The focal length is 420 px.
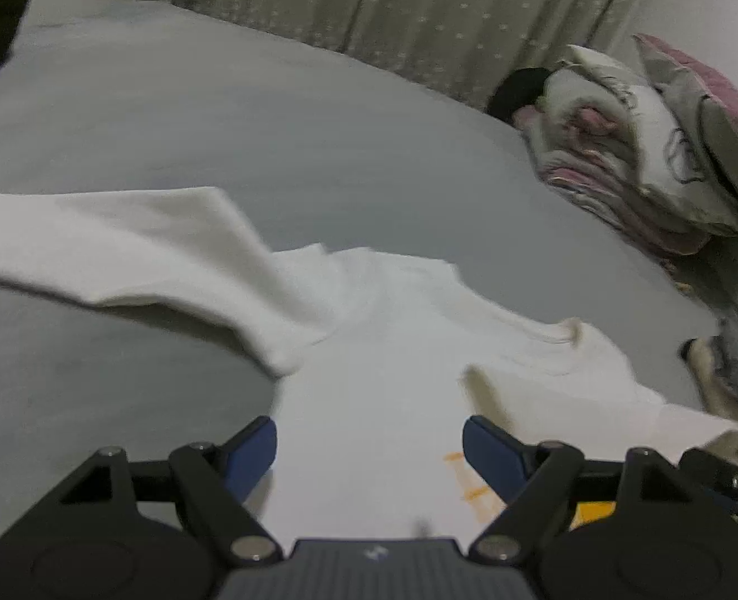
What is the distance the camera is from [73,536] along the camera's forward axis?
1.96 inches

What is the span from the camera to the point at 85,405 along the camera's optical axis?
15.8 cm

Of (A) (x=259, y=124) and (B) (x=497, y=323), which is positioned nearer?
(B) (x=497, y=323)

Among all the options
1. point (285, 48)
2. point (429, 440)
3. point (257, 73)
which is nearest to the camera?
point (429, 440)

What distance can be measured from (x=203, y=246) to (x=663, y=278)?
860 millimetres

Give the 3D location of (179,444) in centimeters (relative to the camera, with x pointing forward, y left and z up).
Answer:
(16.6, 8.6, -6.4)

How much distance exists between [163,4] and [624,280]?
1.858 meters

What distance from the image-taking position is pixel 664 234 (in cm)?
80.6

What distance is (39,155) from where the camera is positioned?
0.283m

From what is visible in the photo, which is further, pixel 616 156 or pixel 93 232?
pixel 616 156

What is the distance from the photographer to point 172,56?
639 mm

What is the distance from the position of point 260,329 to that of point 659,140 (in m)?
0.915

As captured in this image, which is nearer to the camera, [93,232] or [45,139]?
[93,232]

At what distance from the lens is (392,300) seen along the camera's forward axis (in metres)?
0.284

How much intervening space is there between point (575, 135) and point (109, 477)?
39.45 inches

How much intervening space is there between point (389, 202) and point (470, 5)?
6.857 ft

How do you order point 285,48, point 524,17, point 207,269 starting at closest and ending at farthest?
point 207,269, point 285,48, point 524,17

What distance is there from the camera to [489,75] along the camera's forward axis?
6.621ft

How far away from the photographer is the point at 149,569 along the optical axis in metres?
0.047

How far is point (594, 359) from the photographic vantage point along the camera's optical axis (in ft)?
1.124

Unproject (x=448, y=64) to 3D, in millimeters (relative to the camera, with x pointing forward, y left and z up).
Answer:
(2021, -435, 1319)

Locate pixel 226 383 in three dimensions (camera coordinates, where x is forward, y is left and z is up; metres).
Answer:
(0.201, 0.073, -0.042)

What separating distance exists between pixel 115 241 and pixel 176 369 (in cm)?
11.6
